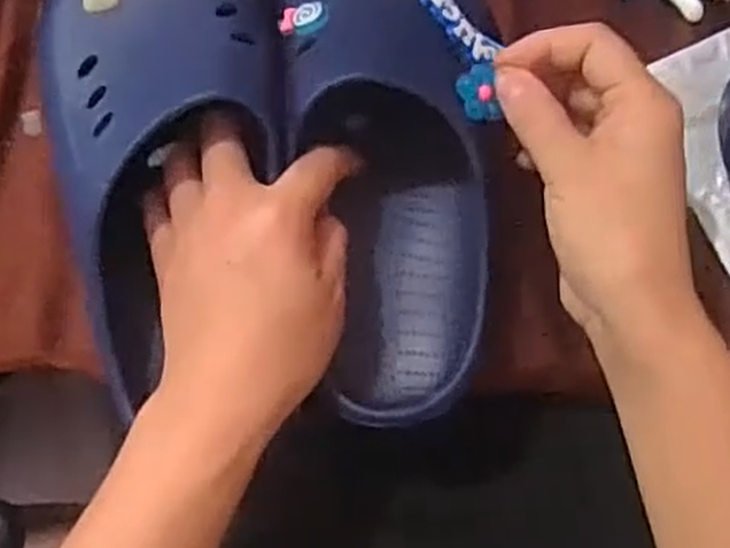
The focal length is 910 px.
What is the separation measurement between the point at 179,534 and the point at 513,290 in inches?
7.69

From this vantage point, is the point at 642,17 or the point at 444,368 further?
the point at 642,17

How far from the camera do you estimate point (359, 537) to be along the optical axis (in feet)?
1.518

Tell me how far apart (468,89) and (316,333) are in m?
0.124

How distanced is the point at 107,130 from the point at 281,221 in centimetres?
9.3

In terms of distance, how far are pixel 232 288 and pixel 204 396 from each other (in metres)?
0.044

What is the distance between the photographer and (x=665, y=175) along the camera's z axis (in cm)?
35.6

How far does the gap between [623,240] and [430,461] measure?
0.550 feet

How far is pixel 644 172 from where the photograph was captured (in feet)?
1.155

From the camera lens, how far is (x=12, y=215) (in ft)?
1.479

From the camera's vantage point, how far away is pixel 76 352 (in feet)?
1.474

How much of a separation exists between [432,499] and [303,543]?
6.9cm

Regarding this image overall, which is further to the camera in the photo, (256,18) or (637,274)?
(256,18)

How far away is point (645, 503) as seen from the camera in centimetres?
38.8

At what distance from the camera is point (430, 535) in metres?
0.457

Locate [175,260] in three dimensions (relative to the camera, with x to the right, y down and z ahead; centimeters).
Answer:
(-8.2, -0.6, 39.1)

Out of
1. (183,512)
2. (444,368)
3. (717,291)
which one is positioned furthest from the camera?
(717,291)

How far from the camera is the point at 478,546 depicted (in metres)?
0.450

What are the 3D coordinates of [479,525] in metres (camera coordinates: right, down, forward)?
(0.057, 0.124, 0.451)

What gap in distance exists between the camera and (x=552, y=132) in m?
0.372

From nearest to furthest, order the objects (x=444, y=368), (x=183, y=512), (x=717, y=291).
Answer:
(x=183, y=512)
(x=444, y=368)
(x=717, y=291)

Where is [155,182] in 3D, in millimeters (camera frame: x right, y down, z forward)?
(-94, -42, 408)

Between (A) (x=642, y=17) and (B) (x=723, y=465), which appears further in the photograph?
(A) (x=642, y=17)
